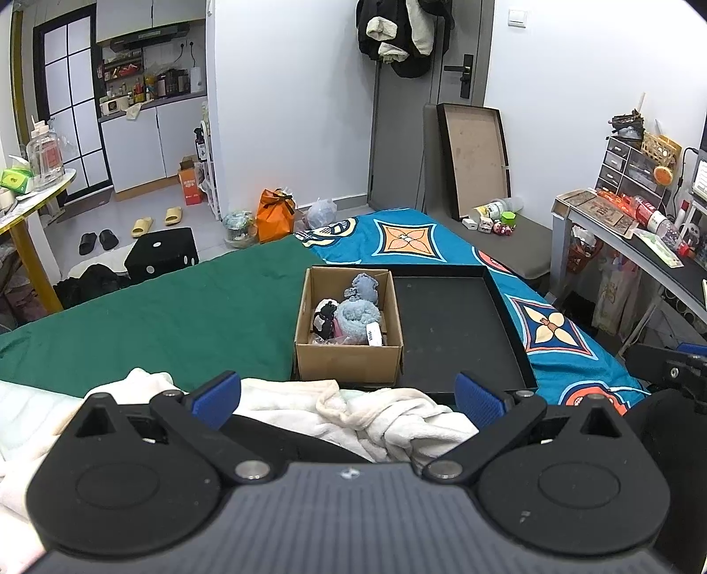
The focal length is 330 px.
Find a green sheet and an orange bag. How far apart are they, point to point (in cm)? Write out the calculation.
Green sheet: pixel (207, 319), depth ~ 62.6 cm
Orange bag: pixel (276, 210), depth ~ 158.9 cm
Gap in the image plane ~ 48.0 cm
Depth gap = 158.9 - 62.6 = 96.3 cm
Total distance = sqrt(gap in the image plane**2 + depth gap**2) = sqrt(48.0**2 + 96.3**2) = 107.6 cm
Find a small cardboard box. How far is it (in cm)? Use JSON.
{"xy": [347, 363], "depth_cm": 45.9}
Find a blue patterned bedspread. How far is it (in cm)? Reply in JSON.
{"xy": [570, 367], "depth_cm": 52.0}
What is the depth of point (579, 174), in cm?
87.3
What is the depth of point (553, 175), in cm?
97.3
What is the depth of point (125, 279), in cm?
119.4
